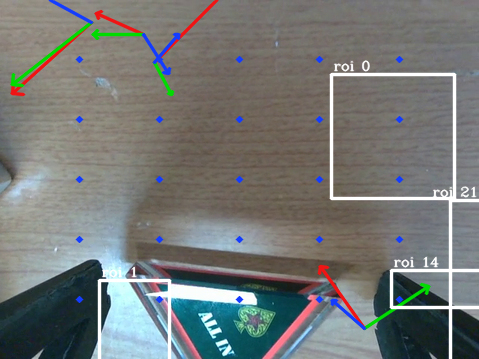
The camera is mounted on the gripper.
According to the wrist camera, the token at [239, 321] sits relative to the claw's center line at 1.7 centimeters down.
